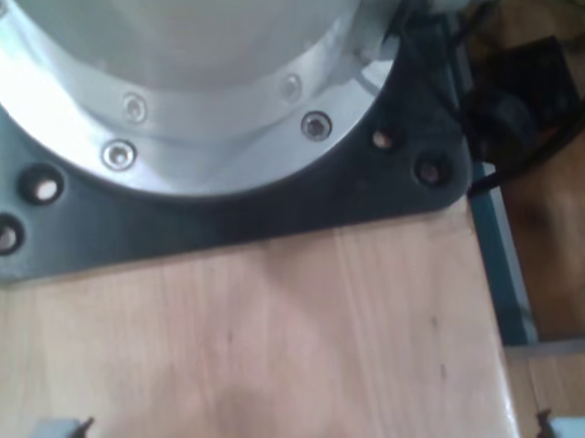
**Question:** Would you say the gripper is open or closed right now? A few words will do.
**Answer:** Open, fingers wide apart

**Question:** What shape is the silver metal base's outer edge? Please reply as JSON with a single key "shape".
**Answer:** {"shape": "round"}

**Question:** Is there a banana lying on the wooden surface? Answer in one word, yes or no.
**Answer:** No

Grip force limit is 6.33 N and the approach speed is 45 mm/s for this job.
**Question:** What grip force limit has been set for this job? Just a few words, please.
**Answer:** 6.33 N

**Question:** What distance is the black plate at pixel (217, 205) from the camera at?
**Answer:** About 222 mm.

